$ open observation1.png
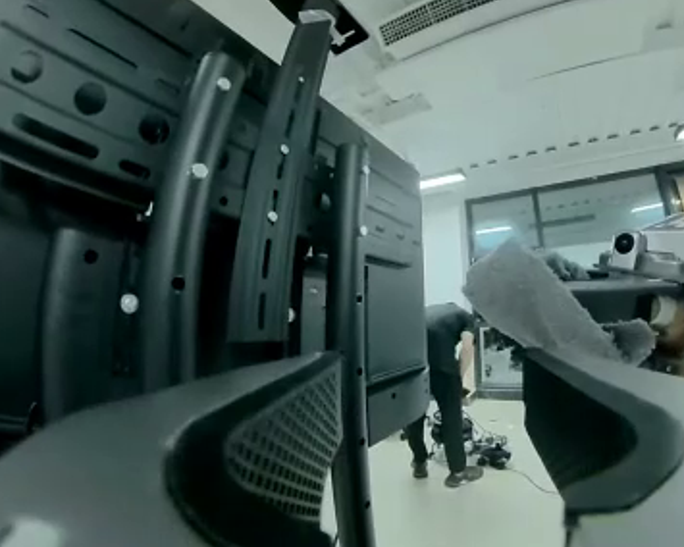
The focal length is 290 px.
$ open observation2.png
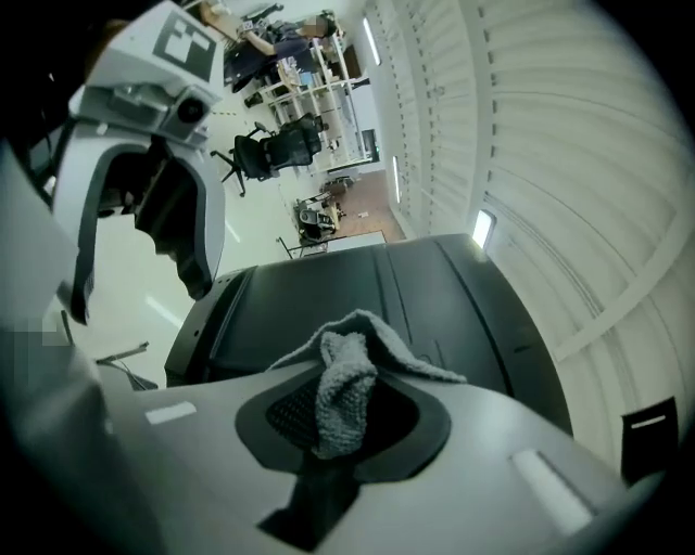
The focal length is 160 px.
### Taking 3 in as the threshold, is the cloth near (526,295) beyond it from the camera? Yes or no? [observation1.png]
Yes

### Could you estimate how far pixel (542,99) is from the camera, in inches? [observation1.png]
Approximately 70.3 in

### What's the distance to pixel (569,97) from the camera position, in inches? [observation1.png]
Approximately 65.7 in

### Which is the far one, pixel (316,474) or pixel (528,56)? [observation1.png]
Pixel (528,56)

